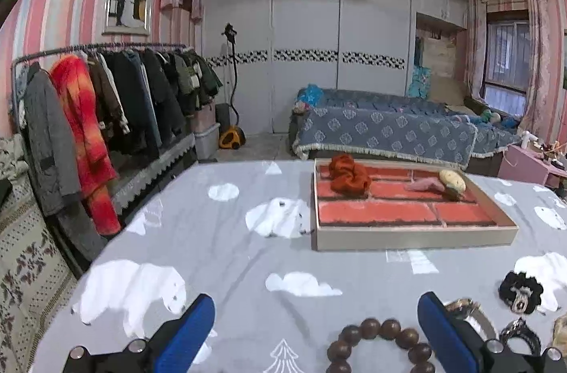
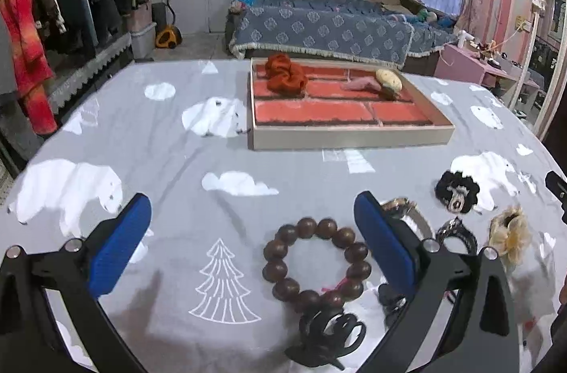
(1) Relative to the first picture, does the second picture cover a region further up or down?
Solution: Down.
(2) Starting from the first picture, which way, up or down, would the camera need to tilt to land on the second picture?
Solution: Down.
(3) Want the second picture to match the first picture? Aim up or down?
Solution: Up.
